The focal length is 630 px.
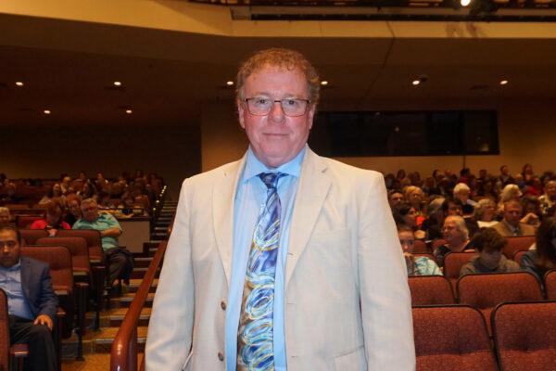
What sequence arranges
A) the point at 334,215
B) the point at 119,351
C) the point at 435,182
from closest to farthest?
the point at 334,215
the point at 119,351
the point at 435,182

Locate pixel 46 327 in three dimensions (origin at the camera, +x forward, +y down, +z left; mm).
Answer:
(3998, 905, 1472)

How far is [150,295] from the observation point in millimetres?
6434

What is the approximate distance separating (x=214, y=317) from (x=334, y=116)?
13.9 meters

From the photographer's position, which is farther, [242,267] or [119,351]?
[119,351]

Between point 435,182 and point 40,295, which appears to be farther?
point 435,182

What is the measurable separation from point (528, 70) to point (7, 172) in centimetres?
1579

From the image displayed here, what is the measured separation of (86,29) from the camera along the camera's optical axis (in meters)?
8.78

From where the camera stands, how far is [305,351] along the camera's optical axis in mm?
1393

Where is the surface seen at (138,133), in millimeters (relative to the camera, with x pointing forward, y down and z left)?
(20375, -1699, 4524)

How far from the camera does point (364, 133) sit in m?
15.1

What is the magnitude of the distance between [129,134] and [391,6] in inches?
496

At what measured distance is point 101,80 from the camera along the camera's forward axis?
12.0 meters

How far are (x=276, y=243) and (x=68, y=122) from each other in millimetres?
18511

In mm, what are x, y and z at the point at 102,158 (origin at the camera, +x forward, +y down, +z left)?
(20328, -885, 5684)

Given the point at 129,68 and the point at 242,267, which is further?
the point at 129,68

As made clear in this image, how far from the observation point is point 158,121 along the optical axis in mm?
18922

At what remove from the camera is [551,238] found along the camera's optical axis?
430 cm

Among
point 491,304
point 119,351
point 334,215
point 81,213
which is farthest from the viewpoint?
point 81,213

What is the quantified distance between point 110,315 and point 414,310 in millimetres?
3768

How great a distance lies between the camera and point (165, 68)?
36.2 feet

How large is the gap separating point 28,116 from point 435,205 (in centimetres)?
1332

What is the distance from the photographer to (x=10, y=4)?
8008 mm
